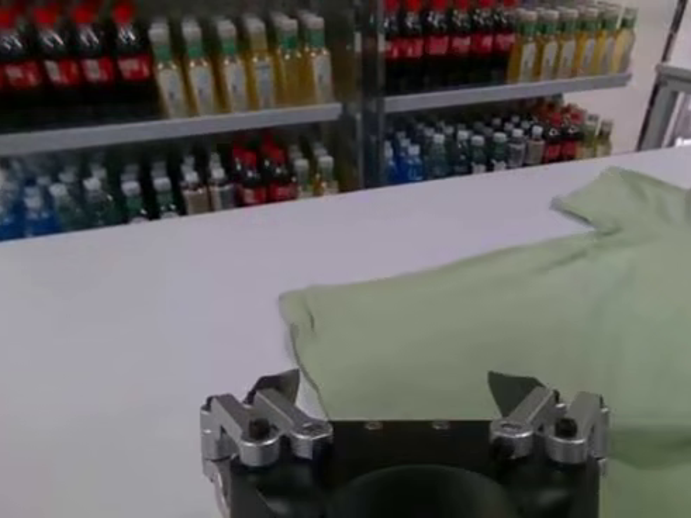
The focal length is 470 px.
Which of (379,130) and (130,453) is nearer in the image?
(130,453)

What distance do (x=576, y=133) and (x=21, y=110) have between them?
1535 millimetres

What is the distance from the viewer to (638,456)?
26.2 cm

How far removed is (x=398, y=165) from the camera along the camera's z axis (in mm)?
1394

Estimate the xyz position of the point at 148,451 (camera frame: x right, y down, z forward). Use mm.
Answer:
(-119, 116, 283)

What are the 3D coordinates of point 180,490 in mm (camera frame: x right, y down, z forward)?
(-92, 129, 260)

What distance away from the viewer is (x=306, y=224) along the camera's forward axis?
1.681 ft

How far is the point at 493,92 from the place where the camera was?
4.371ft

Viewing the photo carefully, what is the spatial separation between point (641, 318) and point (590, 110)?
2.00 m

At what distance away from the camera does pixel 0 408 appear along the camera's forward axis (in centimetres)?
31.4

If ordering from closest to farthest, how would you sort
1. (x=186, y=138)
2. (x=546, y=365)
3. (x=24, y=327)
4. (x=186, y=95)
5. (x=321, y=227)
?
(x=546, y=365), (x=24, y=327), (x=321, y=227), (x=186, y=95), (x=186, y=138)

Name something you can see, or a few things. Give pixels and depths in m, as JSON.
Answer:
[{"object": "green shirt", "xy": [622, 311], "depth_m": 0.372}]

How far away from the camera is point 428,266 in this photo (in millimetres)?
439

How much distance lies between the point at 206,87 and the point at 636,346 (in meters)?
1.07

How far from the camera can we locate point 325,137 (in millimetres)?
1501

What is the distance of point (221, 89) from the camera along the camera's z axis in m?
1.15

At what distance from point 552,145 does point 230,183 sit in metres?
1.02

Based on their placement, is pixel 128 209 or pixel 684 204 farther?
pixel 128 209
